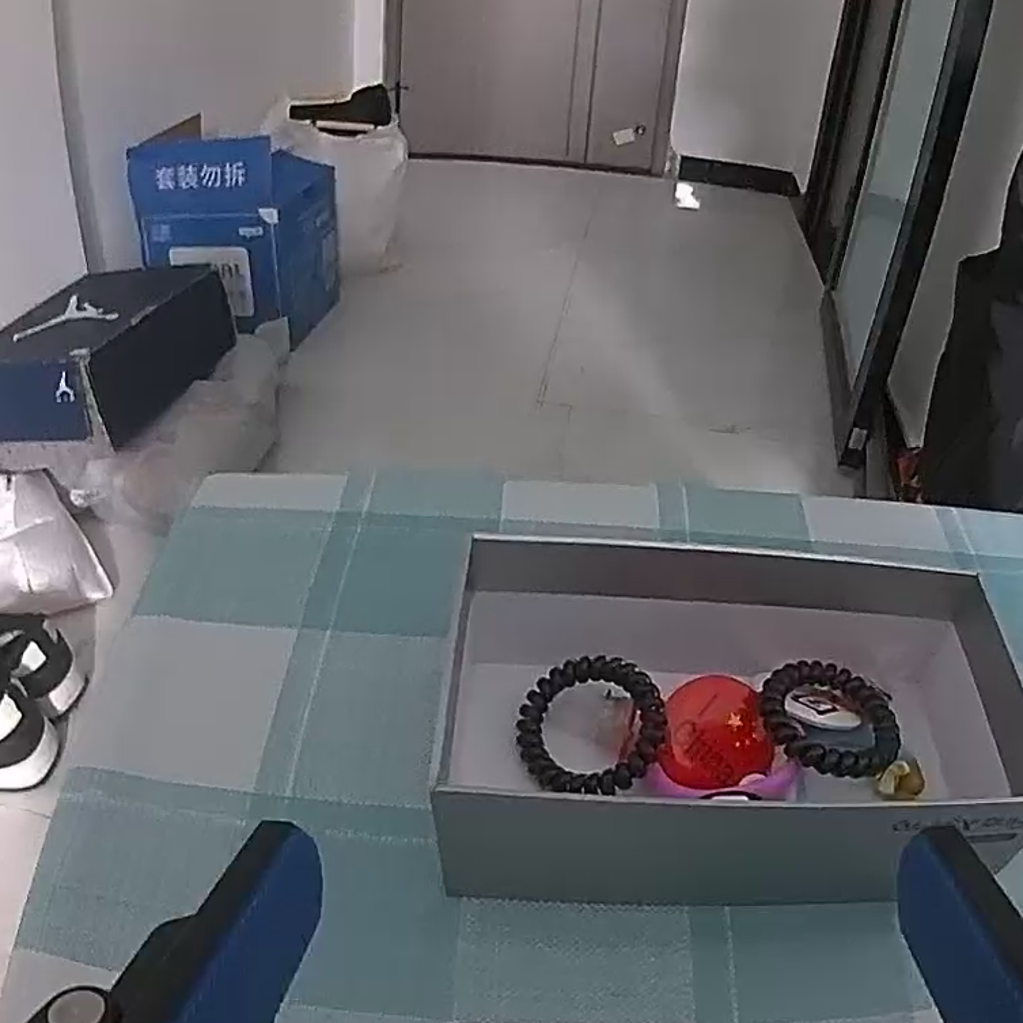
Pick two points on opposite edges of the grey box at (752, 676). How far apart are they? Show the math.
Real span ≈ 11.3 cm
Edges: (742, 903), (759, 551)
Span in pixels = √((759 - 742)² + (903 - 551)²) = 352 px
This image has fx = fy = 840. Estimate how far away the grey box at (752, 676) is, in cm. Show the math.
Depth = focal length · real span / span in pixels = 840 · 11.3 / 352 = 27.0 cm
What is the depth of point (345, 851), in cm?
24.9
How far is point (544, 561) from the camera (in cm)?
26.9
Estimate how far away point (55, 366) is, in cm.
74.6
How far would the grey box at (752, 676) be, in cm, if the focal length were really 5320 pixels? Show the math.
Depth = focal length · real span / span in pixels = 5320 · 11.3 / 352 = 170.8 cm
